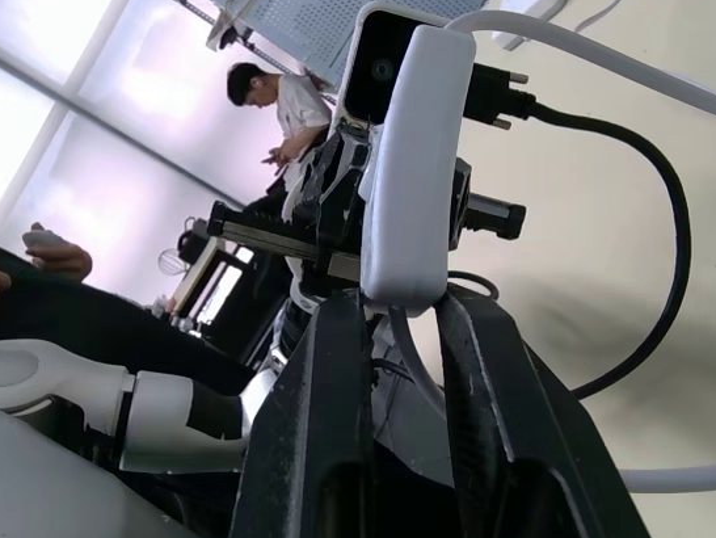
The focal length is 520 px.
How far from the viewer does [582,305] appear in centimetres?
33.6

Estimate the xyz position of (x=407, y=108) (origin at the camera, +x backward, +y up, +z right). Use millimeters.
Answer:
(-101, 32, 10)

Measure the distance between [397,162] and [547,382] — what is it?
0.047 metres

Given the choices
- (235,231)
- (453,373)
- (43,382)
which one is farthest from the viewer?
(43,382)

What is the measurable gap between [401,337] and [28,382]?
0.306 metres

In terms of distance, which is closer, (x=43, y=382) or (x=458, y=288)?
(x=458, y=288)

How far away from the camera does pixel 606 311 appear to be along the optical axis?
31.6 cm

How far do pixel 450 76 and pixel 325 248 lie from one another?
0.103 m

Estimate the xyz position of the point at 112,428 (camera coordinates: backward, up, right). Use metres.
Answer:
(-0.340, -0.106, -0.163)

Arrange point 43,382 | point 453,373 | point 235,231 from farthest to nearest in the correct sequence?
point 43,382
point 235,231
point 453,373

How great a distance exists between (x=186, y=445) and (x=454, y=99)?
0.337 meters

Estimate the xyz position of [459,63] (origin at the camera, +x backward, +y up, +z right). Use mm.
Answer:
(-108, 43, 21)

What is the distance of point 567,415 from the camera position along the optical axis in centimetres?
6.8

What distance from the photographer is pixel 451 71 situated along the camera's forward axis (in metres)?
0.107

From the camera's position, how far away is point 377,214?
0.094m

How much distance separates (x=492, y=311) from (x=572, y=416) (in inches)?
0.77

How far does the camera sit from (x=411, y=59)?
10.6 cm

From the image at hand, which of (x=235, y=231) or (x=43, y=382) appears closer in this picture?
(x=235, y=231)

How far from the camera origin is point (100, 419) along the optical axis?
1.096 ft

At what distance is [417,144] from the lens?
99 mm

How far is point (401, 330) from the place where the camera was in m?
0.097

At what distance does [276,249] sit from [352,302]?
0.131 metres
